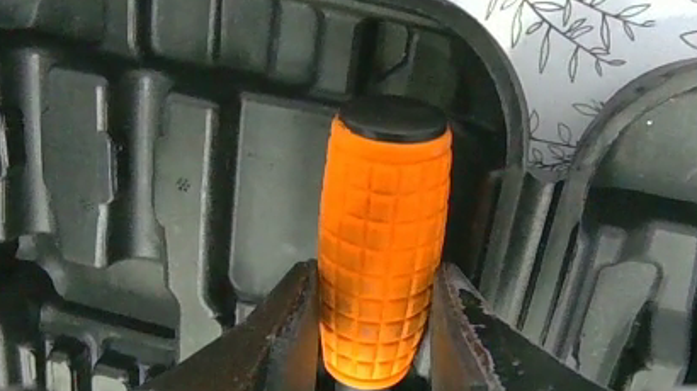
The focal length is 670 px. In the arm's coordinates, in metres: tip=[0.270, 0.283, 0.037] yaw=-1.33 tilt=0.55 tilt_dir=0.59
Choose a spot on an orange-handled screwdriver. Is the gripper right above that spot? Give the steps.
Orange-handled screwdriver: pixel (383, 240)
Spot straight below the gripper: (375, 279)
Gap right in the picture ≈ 0.005 m
Gap up in the picture ≈ 0.017 m
Picture right, in the arm's axes = (cos(yaw), sin(yaw)) = (cos(-1.33), sin(-1.33)) = (0.238, -0.971)
Picture up, in the arm's axes = (-sin(yaw), cos(yaw)) = (0.971, 0.238)
Move = gap right × picture right + gap up × picture up = 0.005 × (0.238, -0.971) + 0.017 × (0.971, 0.238) = (0.018, -0.001) m
New position = tip + move = (0.270, 0.283) + (0.018, -0.001) = (0.288, 0.282) m
Distance to move = √(0.018² + (-0.001)²) = 0.018 m
Lined up (within 0.02 m)? 0.018 < 0.02, so yes
